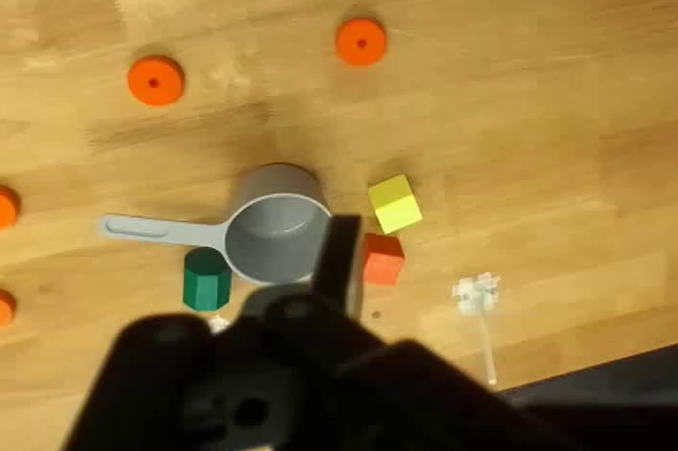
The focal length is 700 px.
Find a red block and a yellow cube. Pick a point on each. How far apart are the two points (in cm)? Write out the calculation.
Red block: at (382, 246), depth ≈ 60.4 cm
Yellow cube: at (395, 203), depth ≈ 57.1 cm
Gap across the image ≈ 4.1 cm
Depth gap = 60.4 − 57.1 = 3.3 cm
Distance = √(gap across the image² + depth gap²) = √(4.1² + 3.3²) = 5.3 cm
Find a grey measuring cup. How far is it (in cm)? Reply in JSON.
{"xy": [267, 239], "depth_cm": 58.6}
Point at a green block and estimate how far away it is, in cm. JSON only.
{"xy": [207, 273], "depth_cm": 55.6}
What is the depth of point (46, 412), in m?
0.630
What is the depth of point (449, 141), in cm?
58.9
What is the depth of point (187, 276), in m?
0.559
